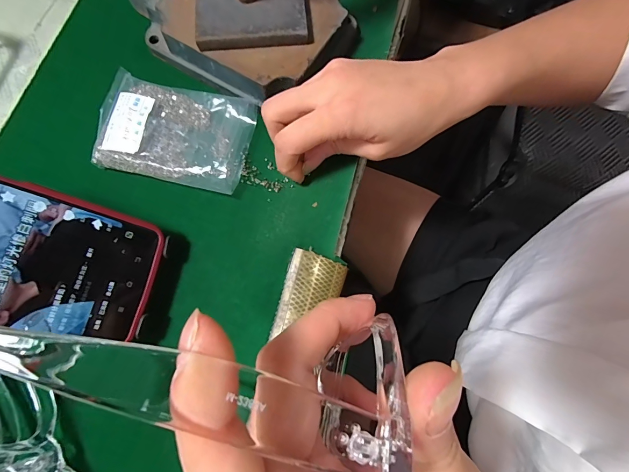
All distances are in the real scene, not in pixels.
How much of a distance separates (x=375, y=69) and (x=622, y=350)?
20.0 cm

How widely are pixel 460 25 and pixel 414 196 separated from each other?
0.505m

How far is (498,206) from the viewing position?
0.823m

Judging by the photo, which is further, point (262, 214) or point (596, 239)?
point (262, 214)

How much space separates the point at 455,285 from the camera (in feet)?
1.248

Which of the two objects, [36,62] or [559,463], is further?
[36,62]

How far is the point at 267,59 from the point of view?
0.250 m

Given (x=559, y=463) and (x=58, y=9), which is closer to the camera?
(x=559, y=463)

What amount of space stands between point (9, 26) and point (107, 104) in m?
0.133

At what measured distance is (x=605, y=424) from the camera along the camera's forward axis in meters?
0.147

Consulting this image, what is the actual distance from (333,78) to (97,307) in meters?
0.199

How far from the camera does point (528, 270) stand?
22.4 centimetres

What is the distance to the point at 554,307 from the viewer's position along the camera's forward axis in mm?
190

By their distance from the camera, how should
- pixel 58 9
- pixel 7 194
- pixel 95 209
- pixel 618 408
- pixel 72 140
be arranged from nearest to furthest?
pixel 618 408
pixel 7 194
pixel 95 209
pixel 72 140
pixel 58 9

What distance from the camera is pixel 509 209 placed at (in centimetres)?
82.2

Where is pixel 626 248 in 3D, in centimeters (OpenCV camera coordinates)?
(15.9, 0.6, 17.3)

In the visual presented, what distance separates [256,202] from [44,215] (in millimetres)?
127

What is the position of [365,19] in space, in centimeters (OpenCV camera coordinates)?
(4.4, -18.9, 29.7)

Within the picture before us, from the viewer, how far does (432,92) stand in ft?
0.703

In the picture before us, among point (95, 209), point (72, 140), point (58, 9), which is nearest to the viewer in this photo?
point (95, 209)

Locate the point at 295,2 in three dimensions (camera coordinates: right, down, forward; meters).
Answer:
(-0.014, -0.172, 0.251)

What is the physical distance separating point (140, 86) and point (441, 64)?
0.748ft

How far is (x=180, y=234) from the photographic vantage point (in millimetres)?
248
